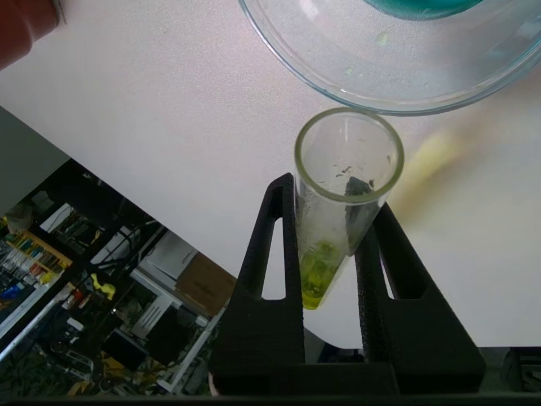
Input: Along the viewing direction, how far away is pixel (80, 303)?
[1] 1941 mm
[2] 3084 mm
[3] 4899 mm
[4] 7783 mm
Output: 1
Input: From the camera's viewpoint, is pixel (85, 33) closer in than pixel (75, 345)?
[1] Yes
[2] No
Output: 1
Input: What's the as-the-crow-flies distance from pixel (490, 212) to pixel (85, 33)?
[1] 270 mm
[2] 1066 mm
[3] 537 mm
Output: 1
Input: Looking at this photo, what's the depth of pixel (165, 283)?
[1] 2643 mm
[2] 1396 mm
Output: 1
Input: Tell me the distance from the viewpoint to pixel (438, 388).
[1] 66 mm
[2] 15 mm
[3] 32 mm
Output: 1
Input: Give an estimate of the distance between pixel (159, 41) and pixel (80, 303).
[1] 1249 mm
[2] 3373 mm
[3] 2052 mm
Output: 3
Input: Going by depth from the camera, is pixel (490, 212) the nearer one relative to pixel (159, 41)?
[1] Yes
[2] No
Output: 1
